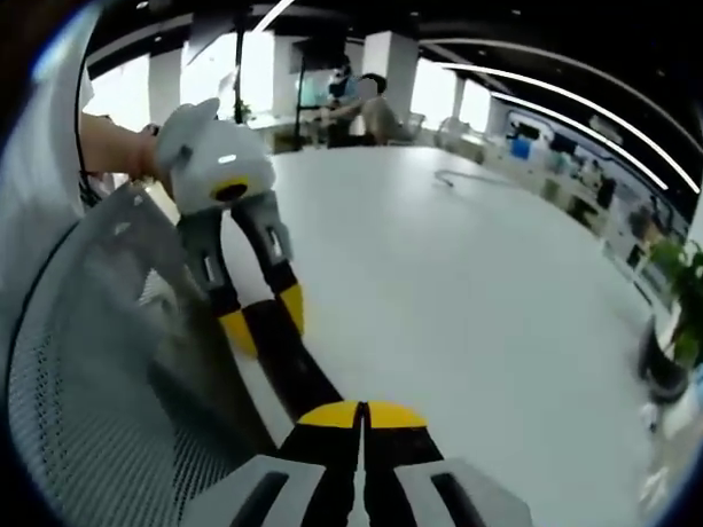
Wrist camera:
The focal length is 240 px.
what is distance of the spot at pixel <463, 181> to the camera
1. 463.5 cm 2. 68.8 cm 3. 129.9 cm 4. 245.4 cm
2.

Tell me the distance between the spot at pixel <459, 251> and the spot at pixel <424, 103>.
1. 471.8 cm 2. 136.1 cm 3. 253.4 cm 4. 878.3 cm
1.

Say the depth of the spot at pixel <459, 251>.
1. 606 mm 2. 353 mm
2.

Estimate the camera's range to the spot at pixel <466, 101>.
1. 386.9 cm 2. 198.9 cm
1.

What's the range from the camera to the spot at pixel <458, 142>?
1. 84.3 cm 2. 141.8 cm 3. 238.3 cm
3.

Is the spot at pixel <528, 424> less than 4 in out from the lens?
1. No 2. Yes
1.

